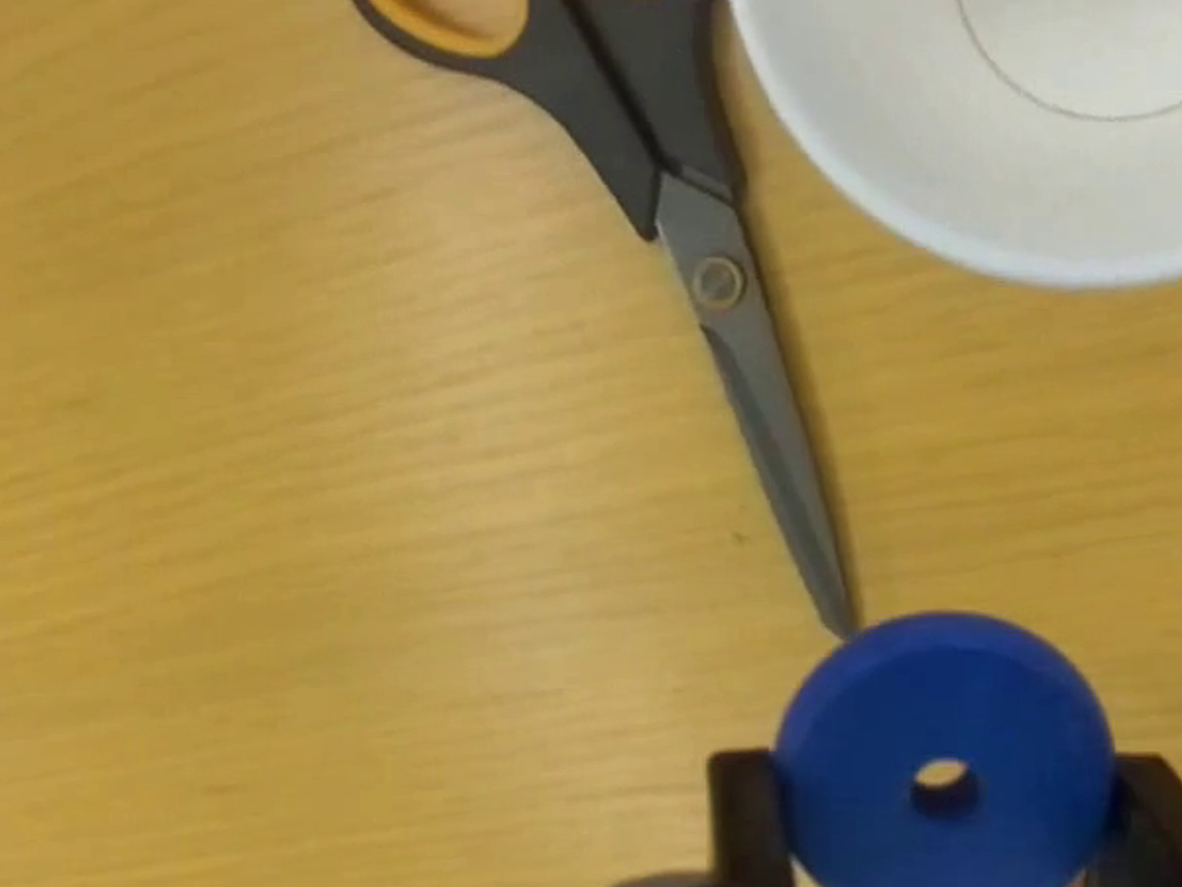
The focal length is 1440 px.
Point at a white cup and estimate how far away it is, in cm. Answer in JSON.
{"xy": [1098, 107], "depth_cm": 26.0}
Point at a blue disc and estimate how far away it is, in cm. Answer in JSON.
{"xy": [941, 726], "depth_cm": 15.2}
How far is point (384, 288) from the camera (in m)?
0.32
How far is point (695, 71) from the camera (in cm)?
27.8
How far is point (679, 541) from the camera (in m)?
0.32
